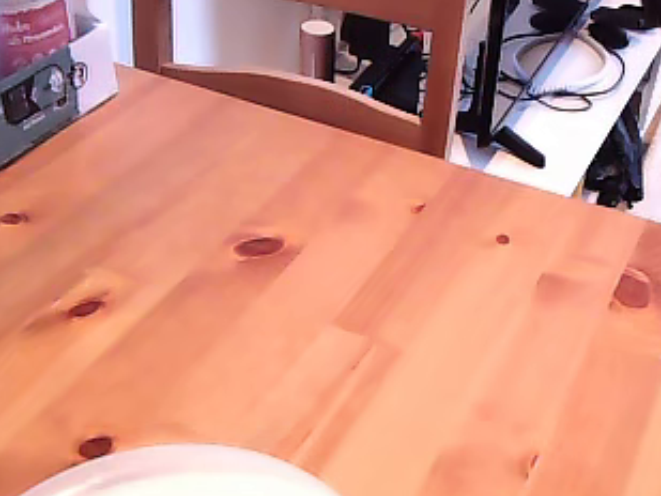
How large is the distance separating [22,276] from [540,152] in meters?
0.922

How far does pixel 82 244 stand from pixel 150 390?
136 mm

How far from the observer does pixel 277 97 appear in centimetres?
89.3

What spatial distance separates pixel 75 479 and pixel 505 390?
0.753ft

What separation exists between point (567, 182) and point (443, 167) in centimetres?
66.2

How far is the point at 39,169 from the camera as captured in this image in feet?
2.234

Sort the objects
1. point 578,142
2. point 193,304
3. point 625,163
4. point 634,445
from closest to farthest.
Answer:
1. point 634,445
2. point 193,304
3. point 578,142
4. point 625,163

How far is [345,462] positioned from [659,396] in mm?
181

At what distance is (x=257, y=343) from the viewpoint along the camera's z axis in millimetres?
545

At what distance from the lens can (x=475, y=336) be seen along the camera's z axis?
552mm

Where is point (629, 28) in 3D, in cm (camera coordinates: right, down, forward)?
(53.1, -39.2, 172.4)

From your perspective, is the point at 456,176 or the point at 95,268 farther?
the point at 456,176

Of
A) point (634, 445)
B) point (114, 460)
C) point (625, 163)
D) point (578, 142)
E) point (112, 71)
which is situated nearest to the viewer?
point (114, 460)

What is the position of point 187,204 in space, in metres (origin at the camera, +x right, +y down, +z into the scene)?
(-0.090, -0.027, 0.654)

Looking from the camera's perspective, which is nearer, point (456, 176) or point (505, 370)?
point (505, 370)

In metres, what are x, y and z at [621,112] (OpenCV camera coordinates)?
(0.461, -0.219, 1.530)

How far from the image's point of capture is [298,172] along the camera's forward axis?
69.1cm

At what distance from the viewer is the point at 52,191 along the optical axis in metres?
0.660

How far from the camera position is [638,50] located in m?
1.668

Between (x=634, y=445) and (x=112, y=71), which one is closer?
(x=634, y=445)

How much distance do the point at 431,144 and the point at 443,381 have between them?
14.47 inches

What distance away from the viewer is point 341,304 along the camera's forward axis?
0.573 metres

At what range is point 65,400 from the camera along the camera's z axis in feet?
1.666
